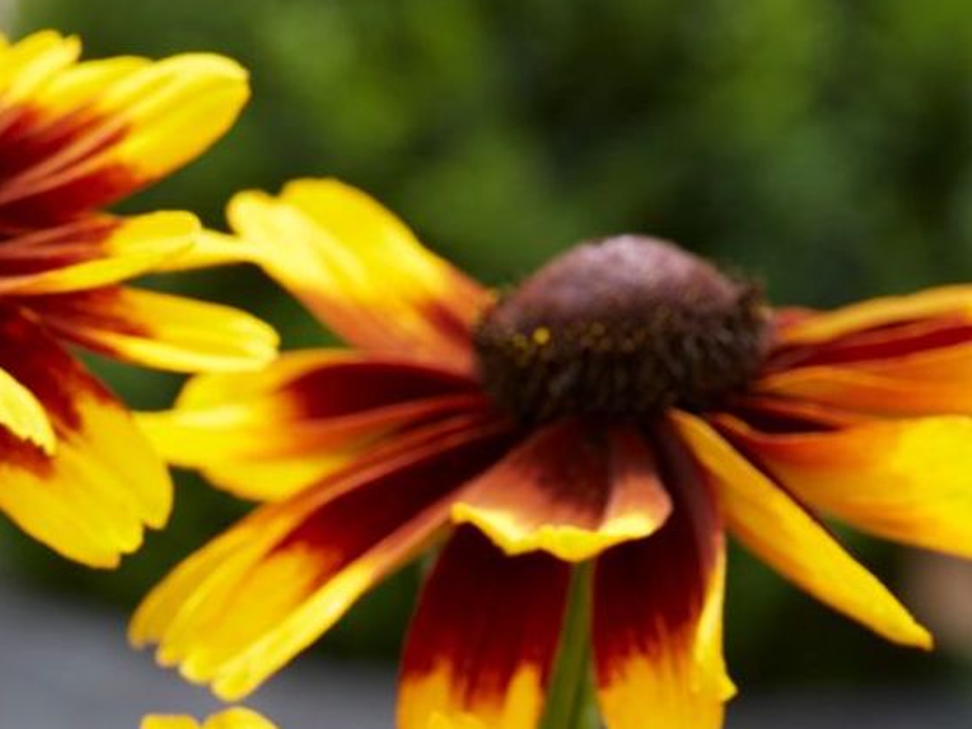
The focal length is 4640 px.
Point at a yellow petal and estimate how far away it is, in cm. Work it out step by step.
Location: (795, 538)
Endpoints: (675, 419), (930, 645)
Apparent size = sqrt((930 - 675)^2 + (645 - 419)^2) = 341 px
Actual size: about 2.8 cm
Distance = focal length * actual size / apparent size = 4640 * 2.8 / 341 = 38.1 cm
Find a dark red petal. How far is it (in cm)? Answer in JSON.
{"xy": [664, 622], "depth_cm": 37.2}
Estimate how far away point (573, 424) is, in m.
0.398
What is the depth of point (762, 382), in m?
0.403
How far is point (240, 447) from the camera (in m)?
0.403
